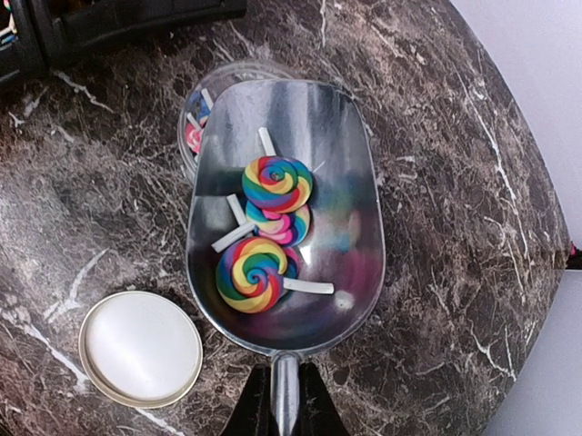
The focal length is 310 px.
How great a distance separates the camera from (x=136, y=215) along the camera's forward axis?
193 mm

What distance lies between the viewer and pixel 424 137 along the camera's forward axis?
28.2 centimetres

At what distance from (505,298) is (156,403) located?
39.9cm

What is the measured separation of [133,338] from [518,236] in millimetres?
450

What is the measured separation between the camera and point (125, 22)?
0.13 metres

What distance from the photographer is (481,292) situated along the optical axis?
301 mm

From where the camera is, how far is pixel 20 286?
16.0 cm

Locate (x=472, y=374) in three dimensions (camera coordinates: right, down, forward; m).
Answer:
(0.228, 0.188, 0.294)

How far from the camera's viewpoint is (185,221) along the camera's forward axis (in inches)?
8.05

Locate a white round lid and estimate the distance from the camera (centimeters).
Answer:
(141, 348), 18.4 centimeters

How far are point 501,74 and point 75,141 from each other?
0.54 metres

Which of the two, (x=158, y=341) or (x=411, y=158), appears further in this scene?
(x=411, y=158)

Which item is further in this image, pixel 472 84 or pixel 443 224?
pixel 472 84

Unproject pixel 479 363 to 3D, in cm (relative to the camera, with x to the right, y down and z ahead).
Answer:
(24.0, 17.7, 29.8)

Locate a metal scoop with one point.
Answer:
(351, 227)

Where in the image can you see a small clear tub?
(194, 120)

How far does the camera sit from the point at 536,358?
348 millimetres

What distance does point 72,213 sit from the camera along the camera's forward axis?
178 mm

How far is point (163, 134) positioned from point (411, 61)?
263 mm

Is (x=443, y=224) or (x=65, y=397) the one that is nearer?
(x=65, y=397)
